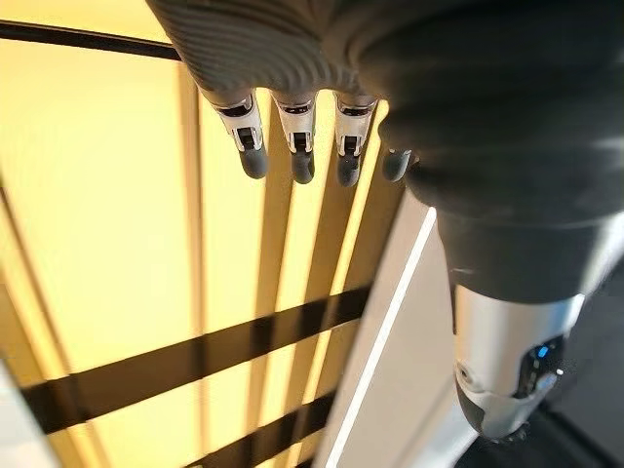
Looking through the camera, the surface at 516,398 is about 9 cm away.
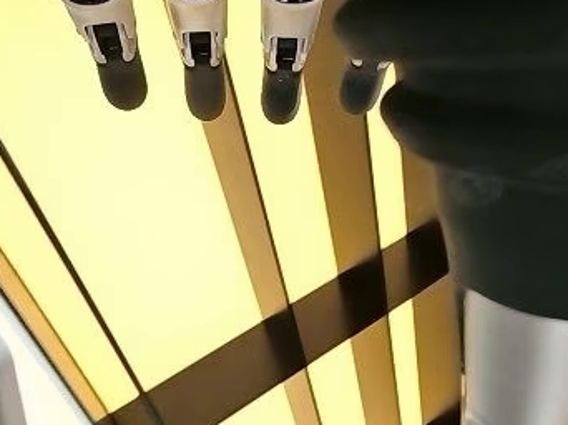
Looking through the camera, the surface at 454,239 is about 8 cm away.
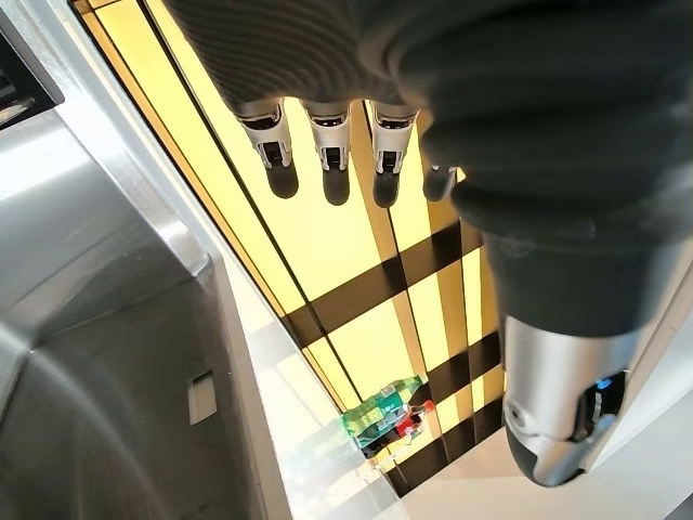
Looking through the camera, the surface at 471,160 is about 6 cm away.
